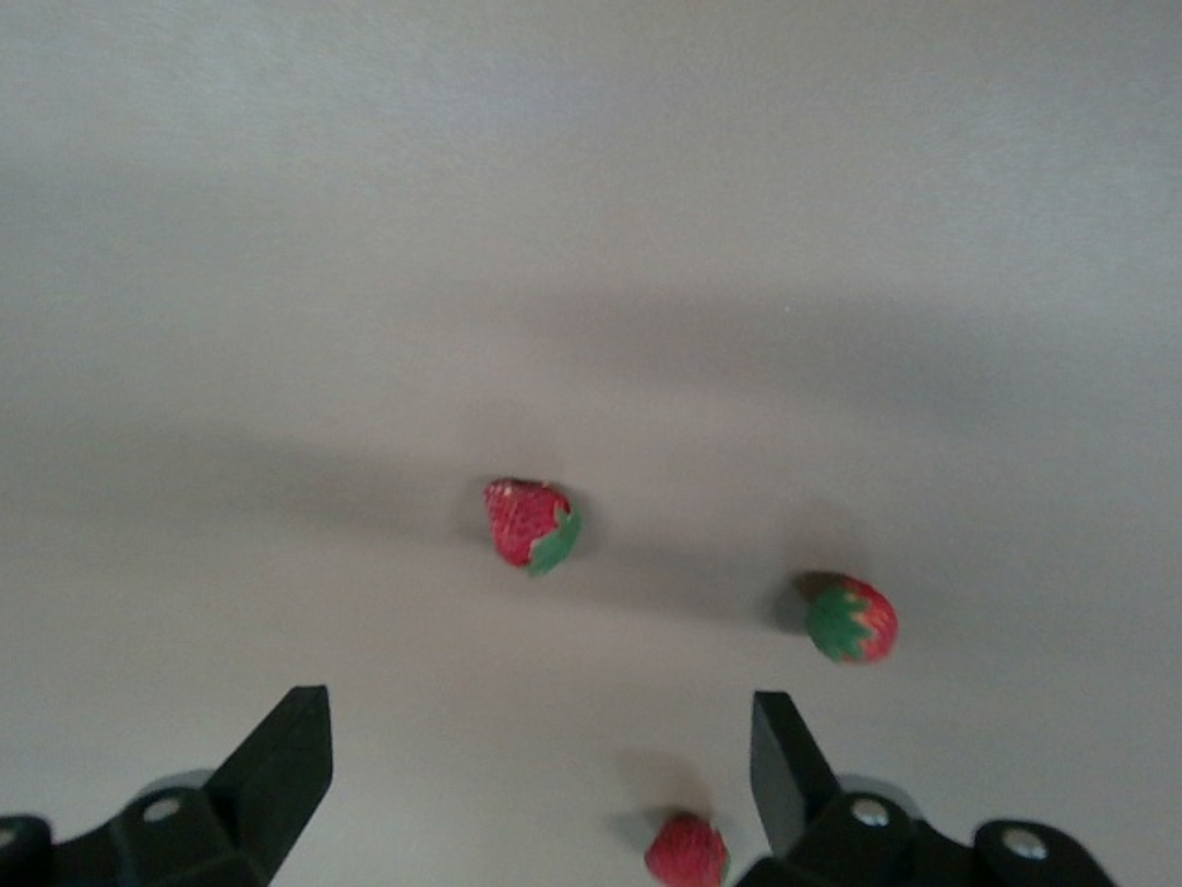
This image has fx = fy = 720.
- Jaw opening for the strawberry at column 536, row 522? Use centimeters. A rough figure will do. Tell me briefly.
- I'd say 3 cm.
